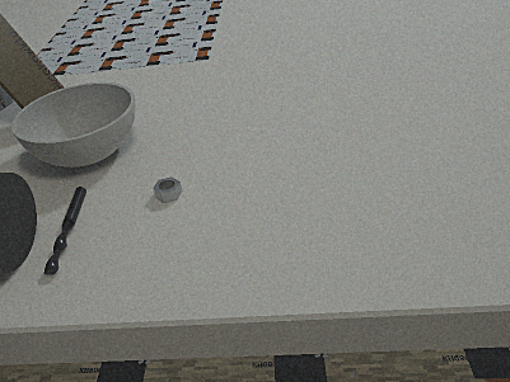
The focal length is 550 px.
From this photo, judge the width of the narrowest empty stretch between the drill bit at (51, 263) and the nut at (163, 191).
4.9 cm
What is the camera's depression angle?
37 deg
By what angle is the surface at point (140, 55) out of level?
0 deg
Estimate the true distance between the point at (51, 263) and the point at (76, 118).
16.6 cm
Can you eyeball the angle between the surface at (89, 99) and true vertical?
20 deg
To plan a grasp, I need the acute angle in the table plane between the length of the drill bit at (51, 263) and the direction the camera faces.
2 deg
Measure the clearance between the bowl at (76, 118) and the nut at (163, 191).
4.9 cm
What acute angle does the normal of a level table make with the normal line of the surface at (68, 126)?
47 deg
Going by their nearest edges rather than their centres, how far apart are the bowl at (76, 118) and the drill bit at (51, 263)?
2.2 cm
